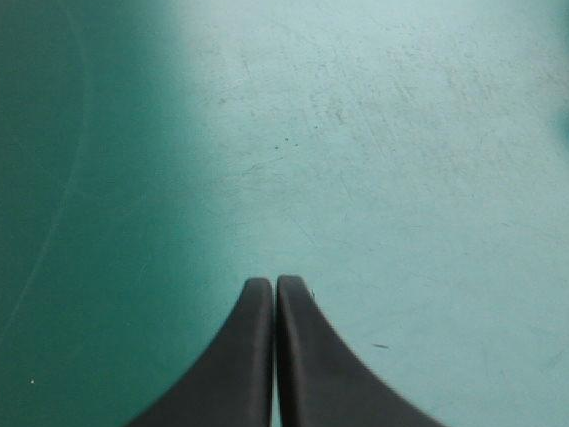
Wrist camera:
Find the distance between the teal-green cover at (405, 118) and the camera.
The teal-green cover at (405, 118) sits about 41.5 cm away.
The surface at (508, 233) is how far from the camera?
The depth is 34.6 cm.
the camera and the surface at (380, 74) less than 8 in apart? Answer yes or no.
No
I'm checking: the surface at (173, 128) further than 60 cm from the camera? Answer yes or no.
No
